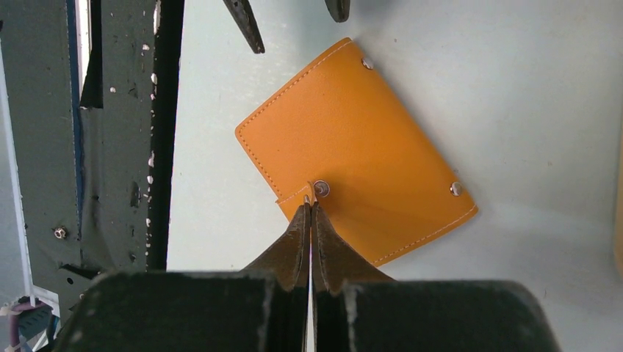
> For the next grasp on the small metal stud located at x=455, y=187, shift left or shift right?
Right
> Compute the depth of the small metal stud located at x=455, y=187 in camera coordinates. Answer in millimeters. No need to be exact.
152 millimeters
